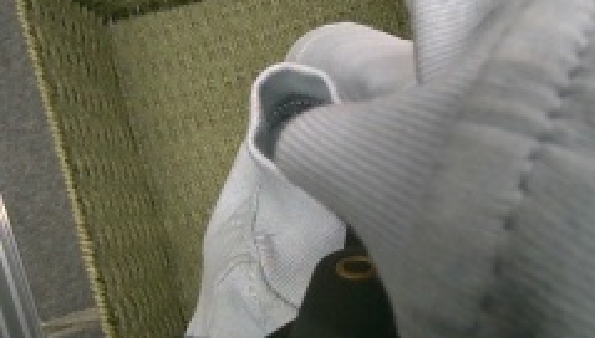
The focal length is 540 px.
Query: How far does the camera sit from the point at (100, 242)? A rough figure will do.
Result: approximately 378 millimetres
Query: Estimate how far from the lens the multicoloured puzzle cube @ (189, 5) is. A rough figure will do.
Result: can't see any multicoloured puzzle cube
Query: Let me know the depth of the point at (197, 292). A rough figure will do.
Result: approximately 469 millimetres
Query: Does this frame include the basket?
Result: yes
